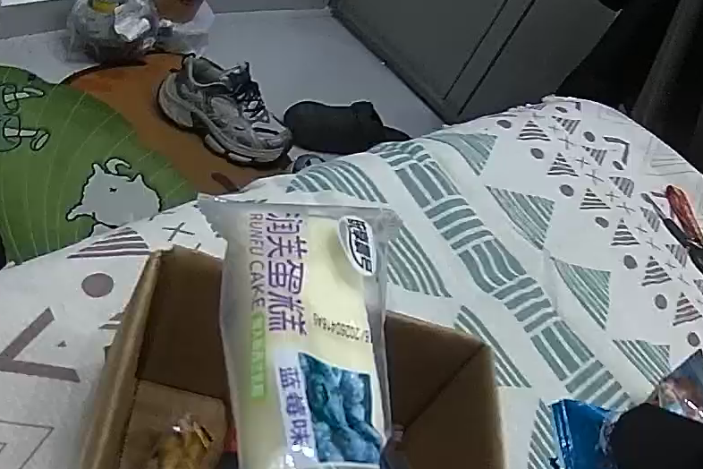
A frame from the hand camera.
1. Is the width of the sneaker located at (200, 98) smaller than 0.07 metres? True or false?
False
2. In comparison to the sneaker, how is the box located at (166, 344) placed relative to the camera: closer or farther?
Closer
3. Looking from the sneaker in the image, is the box located at (166, 344) up or down?
Down
